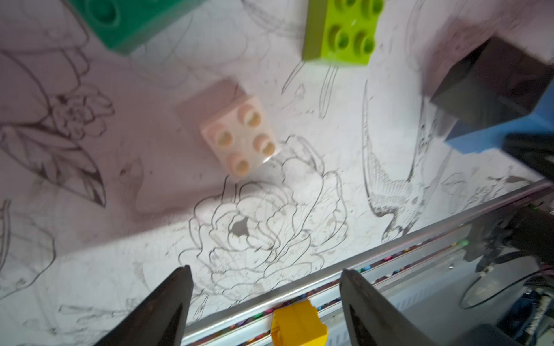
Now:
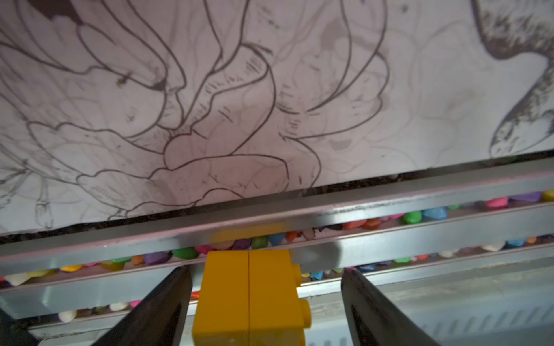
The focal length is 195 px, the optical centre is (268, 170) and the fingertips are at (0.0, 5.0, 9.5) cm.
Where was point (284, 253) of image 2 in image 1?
[307, 301]
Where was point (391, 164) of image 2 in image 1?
[349, 254]
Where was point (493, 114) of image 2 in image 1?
[380, 231]
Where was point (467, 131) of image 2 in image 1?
[373, 238]
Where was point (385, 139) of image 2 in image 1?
[346, 246]
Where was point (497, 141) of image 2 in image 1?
[383, 238]
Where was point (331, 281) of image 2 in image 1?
[329, 307]
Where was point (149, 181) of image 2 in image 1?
[254, 284]
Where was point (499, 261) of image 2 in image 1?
[392, 280]
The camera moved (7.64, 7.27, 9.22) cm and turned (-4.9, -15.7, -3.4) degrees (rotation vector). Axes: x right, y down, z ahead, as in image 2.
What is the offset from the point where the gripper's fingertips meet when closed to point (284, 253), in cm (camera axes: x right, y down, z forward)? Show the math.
Same point in image 1: (307, 301)
Lens distortion: small
Corrected for the turn = (307, 301) rotated by (4.9, 15.7, 3.4) degrees = (355, 292)
Parallax in x = 355 - 284 = 71 px
Pixels from centre = 355 - 268 = 87 px
Depth = (focal length * move right - pixels from centre * move ahead) / parallax = (195 * 7.64 - 87 * 9.22) / 71 = (1489.8 - 802.14) / 71 = 687.66 / 71 = 9.7 cm
Right of the camera: about 0.8 cm
Down from the camera: about 3.9 cm
Offset = (right, down, depth) - fingertips = (0.8, 3.9, 9.7) - (0.0, 5.0, 9.5) = (0.8, -1.1, 0.2) cm
Between the fingers? maybe
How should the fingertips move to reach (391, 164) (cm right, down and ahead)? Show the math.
Same point in image 1: (349, 254)
Lens distortion: small, but non-square pixels can throw off triangulation
Estimated depth: about 8.2 cm
Right of the camera = (x - centre x) * depth / focal length = (391 - 268) * 8.2 / 195 = 5.2 cm
Down from the camera = (y - centre y) * depth / focal length = (164 - 170) * 8.2 / 195 = -0.3 cm
Offset = (right, down, depth) - fingertips = (5.2, -0.3, 8.2) - (0.0, 5.0, 9.5) = (5.2, -5.3, -1.3) cm
Between the fingers? no
